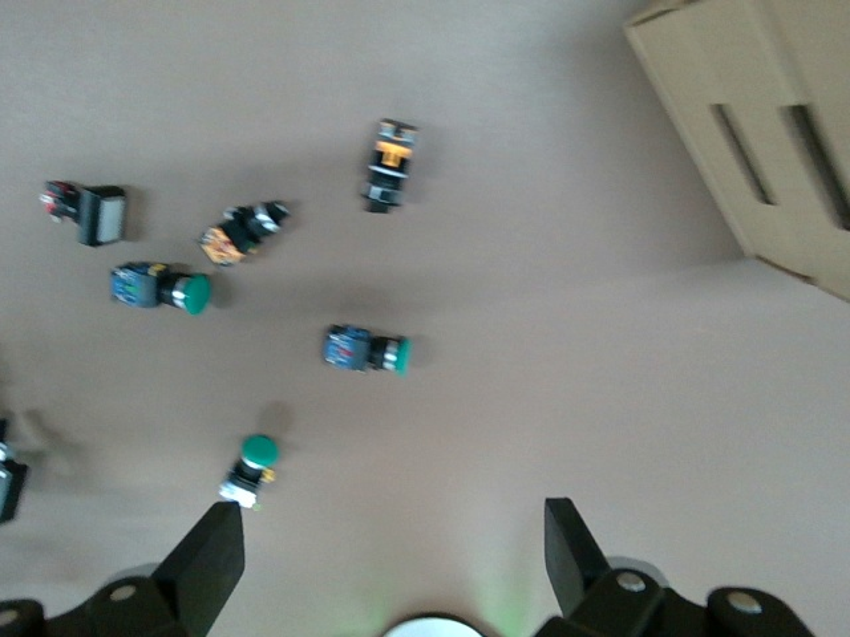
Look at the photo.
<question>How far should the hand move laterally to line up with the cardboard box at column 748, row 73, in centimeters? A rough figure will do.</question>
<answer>20 cm right to line up with the cardboard box at column 748, row 73.</answer>
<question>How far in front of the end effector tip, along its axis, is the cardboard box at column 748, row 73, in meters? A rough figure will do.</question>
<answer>Around 0.16 m to go.</answer>
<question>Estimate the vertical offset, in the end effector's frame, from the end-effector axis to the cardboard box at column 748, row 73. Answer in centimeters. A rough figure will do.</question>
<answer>The TCP, moving up or down in the tool frame to center on the cardboard box at column 748, row 73, needs to go 19 cm up.</answer>
